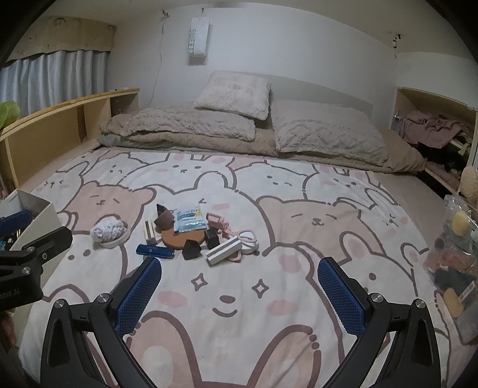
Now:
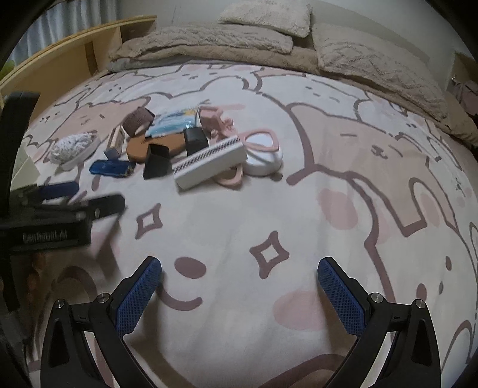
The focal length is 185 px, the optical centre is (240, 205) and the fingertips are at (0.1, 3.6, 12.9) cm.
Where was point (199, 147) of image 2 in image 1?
[215, 241]
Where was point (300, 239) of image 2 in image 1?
[272, 280]
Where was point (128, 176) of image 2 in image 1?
[173, 258]
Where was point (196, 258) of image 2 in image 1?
[229, 295]
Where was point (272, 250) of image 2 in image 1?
[261, 286]
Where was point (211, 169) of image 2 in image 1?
[225, 254]
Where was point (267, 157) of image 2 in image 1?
[251, 244]
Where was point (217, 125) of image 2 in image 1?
[221, 227]
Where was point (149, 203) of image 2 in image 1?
[195, 273]
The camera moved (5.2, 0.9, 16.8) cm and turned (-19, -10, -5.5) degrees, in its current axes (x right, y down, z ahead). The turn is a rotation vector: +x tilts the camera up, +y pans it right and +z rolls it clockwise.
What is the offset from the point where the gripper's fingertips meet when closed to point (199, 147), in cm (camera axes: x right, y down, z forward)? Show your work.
Match in image 1: (215, 241)
Lens distortion: small
With the camera's turn undone = (215, 241) rotated by (19, 10, 5.5) degrees = (247, 178)
Parallax in x = 247 - 199 = 48 px
Pixels from centre = 247 - 240 = 7 px
Depth = (focal length × move right - pixels from centre × move ahead) / parallax = (185 × 5.2 - 7 × 16.8) / 48 = (962 - 117.6) / 48 = 844.4 / 48 = 17.6 cm
Right of the camera ≈ -4.1 cm
Down from the camera ≈ -5.8 cm
Offset = (right, down, depth) - fingertips = (-4.1, -5.8, 17.6) - (0.1, 3.6, 12.9) = (-4.2, -9.4, 4.7) cm
Is that point where the fingertips would close? no
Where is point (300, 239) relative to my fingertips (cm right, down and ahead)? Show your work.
Match in image 1: (272, 280)
Lens distortion: too large to triangulate
Estimated depth ≈ 13.3 cm
Right of the camera ≈ 4.5 cm
Down from the camera ≈ 2.6 cm
Offset = (right, down, depth) - fingertips = (4.5, 2.6, 13.3) - (0.1, 3.6, 12.9) = (4.4, -1.0, 0.4) cm
Is that point where the fingertips would close? maybe
